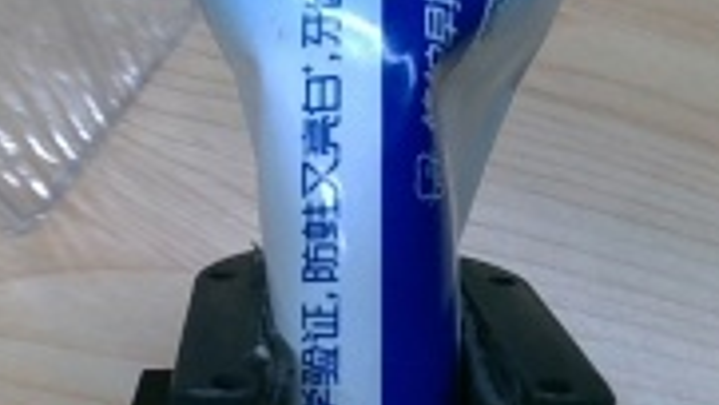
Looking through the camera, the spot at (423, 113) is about 8.5 cm away.
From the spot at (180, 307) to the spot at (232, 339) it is 10.6 cm.
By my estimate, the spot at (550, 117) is 20.6 cm from the camera.
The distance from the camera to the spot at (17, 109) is 17.0 cm.
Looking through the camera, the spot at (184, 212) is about 19.7 cm away.
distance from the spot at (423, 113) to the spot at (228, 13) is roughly 2.2 cm
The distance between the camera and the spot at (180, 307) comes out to 18.7 cm.
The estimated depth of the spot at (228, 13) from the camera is 8.8 cm.
